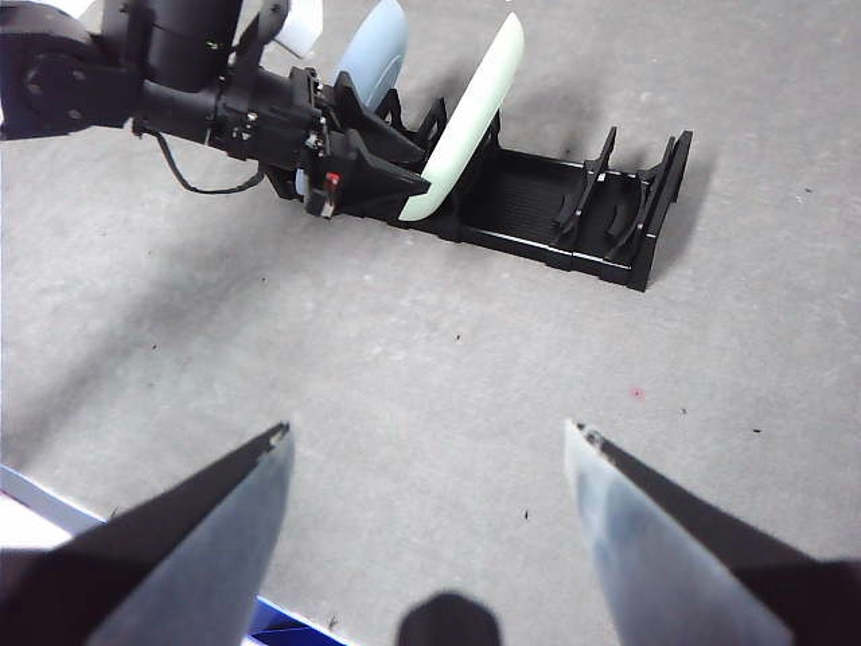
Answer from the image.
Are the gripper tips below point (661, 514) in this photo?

no

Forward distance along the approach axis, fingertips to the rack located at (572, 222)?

about 42.4 centimeters

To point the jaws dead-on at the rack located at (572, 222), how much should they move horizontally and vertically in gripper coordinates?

right: 11.9 centimeters; down: 4.2 centimeters

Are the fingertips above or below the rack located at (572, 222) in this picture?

below

